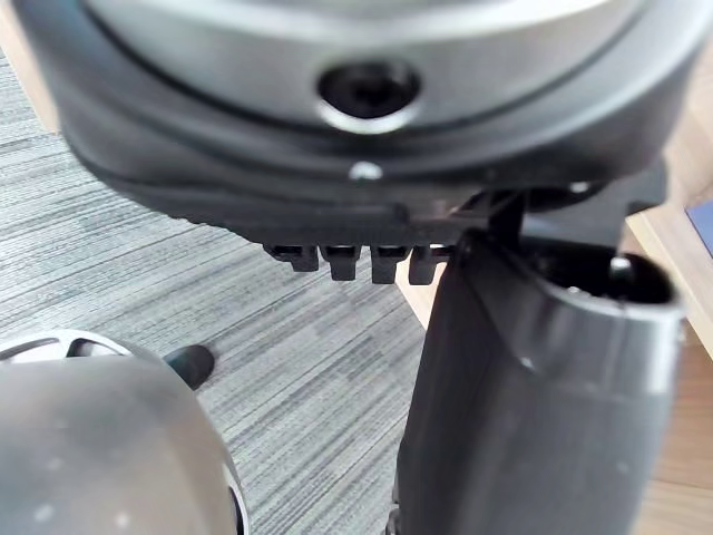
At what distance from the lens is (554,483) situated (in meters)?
0.049

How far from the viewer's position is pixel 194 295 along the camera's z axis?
0.552 metres

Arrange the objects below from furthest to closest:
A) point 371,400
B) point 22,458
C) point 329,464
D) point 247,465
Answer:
point 371,400
point 329,464
point 247,465
point 22,458

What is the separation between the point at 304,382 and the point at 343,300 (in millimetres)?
172

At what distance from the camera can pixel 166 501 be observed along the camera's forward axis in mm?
144

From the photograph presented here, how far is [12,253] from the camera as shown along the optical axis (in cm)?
46.2

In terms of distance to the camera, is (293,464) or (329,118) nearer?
(329,118)

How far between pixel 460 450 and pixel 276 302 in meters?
0.584

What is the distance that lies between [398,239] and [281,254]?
0.053 m

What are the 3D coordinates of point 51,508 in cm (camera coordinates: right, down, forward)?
(-10.9, 7.5, 11.0)

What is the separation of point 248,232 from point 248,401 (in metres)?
0.536

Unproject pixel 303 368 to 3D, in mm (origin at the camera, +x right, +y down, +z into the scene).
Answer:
(-121, 146, 595)

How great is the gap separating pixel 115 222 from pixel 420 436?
641 millimetres

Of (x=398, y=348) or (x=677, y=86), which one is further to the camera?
(x=398, y=348)

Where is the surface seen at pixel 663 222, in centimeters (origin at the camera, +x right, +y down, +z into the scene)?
(28.2, -6.3, 31.8)

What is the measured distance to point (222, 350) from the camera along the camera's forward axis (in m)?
0.549

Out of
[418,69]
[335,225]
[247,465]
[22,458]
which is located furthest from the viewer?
[247,465]

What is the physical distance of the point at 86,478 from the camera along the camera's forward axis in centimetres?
12.4

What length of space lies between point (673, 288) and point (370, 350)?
2.028 ft

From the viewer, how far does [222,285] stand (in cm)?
57.4

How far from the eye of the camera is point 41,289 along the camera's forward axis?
470mm

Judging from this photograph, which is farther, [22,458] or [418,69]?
[22,458]

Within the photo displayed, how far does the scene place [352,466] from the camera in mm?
583
